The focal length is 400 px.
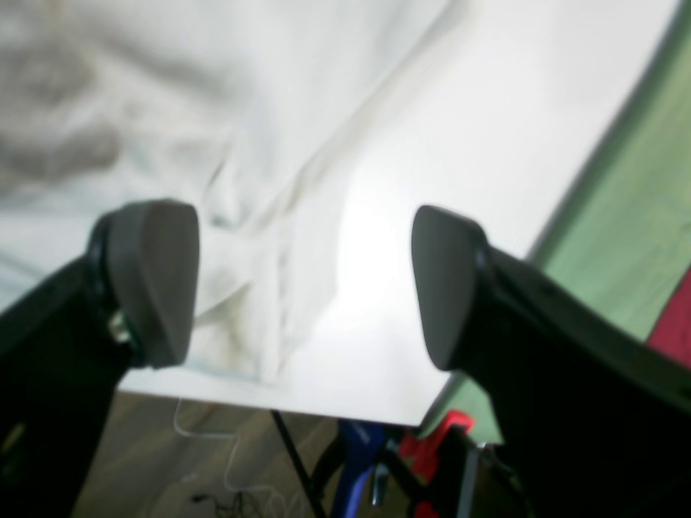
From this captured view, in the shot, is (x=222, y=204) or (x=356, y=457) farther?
(x=356, y=457)

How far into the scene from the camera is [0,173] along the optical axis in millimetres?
135

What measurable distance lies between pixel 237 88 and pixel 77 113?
0.202 feet

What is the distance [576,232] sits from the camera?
276 millimetres

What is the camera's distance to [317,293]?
212 mm

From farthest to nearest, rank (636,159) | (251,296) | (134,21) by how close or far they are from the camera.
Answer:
(636,159)
(251,296)
(134,21)

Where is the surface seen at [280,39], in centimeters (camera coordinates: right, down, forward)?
(-2.6, -8.8, 15.6)

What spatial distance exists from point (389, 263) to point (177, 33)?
0.491ft

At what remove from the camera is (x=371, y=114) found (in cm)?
18.7

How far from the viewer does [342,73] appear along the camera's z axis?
0.17m

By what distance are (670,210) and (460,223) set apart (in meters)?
0.31

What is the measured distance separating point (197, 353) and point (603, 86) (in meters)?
0.27

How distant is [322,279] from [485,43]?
0.14 m

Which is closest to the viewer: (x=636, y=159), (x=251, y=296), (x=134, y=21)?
(x=134, y=21)

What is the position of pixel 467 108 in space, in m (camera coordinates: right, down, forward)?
(0.061, -0.076, 0.207)

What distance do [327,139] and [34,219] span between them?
0.419 ft

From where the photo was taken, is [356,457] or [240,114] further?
[356,457]

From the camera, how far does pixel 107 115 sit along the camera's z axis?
0.469 feet

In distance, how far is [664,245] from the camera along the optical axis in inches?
13.03

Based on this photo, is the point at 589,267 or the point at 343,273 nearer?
the point at 343,273

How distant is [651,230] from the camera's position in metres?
0.31

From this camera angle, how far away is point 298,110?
0.17 metres

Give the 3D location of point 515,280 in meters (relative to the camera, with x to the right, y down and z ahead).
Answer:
(0.030, 0.004, 0.075)
